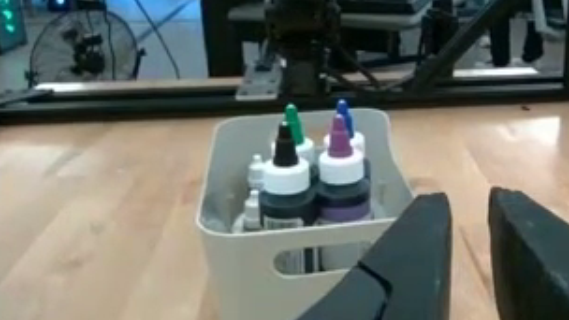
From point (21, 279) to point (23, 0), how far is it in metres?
4.822

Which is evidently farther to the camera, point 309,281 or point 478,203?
point 478,203

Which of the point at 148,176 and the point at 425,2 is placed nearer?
the point at 148,176

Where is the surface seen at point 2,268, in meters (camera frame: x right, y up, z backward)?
(-0.201, -0.077, -0.502)

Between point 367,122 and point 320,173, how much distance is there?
119 millimetres

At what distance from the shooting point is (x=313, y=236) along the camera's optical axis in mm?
336

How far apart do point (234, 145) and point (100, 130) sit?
1.126ft

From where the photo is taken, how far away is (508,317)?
91 mm

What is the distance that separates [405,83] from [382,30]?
0.296m

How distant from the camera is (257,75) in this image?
2.834ft

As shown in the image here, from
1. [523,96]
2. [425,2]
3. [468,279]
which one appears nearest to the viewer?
[468,279]

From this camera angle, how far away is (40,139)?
75.6 cm

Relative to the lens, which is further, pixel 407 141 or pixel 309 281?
pixel 407 141

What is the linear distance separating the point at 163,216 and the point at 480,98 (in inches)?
17.18

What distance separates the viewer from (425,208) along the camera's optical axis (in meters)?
0.095

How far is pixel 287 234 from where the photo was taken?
33.5 cm

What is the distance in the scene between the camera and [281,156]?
38.2cm

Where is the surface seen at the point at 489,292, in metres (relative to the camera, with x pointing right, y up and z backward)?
(0.141, -0.092, -0.409)

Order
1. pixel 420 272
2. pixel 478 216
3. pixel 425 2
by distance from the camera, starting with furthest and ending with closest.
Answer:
pixel 425 2 > pixel 478 216 > pixel 420 272

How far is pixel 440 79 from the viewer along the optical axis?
0.797m

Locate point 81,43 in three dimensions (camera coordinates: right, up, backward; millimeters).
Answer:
(-1059, 627, -3455)

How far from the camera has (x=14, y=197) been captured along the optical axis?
61.6 cm

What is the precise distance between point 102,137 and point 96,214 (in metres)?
0.193
